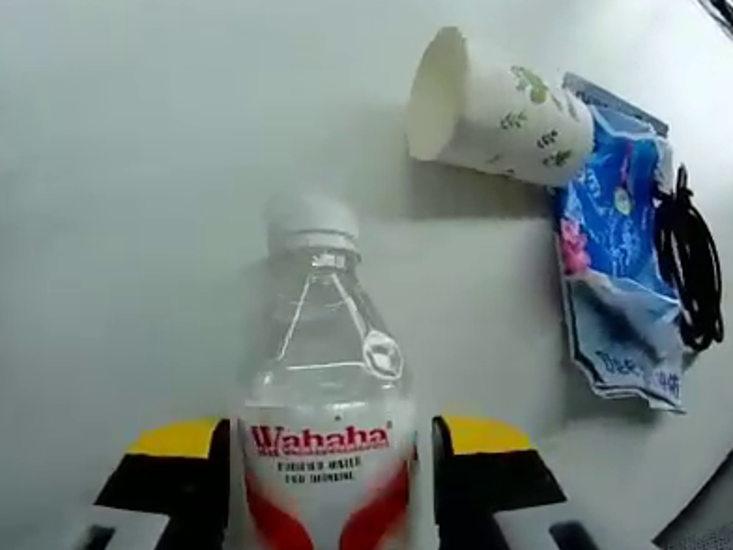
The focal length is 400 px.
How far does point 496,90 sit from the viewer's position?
0.464 feet

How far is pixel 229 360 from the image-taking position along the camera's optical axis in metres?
0.149

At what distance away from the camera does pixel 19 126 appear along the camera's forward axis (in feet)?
0.501

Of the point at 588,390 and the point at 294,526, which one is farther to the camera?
the point at 588,390

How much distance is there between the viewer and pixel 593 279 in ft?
0.524

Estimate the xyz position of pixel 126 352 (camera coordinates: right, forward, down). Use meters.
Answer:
(-0.098, 0.140, 0.034)

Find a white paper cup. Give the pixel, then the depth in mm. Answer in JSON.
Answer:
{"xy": [487, 122], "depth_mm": 144}

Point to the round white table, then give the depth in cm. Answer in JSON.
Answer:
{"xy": [191, 45], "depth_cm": 19.1}

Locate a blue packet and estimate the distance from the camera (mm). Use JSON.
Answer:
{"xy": [614, 251], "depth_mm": 184}

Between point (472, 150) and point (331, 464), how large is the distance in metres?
0.128

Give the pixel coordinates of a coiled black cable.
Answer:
[689,260]

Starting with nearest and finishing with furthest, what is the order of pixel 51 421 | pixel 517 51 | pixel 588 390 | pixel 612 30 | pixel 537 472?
pixel 537 472 < pixel 51 421 < pixel 588 390 < pixel 517 51 < pixel 612 30

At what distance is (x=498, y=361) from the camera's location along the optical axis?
0.173 metres

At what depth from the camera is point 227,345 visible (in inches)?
5.92

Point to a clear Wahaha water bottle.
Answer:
(320, 494)

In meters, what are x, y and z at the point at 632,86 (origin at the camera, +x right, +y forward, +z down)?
(0.262, 0.284, -0.172)

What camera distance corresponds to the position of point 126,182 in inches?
6.28

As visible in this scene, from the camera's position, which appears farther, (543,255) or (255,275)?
(543,255)

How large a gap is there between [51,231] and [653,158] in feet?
1.107

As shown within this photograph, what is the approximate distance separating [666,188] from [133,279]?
0.995 ft

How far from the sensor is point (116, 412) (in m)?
0.132

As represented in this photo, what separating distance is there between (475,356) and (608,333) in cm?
7.3
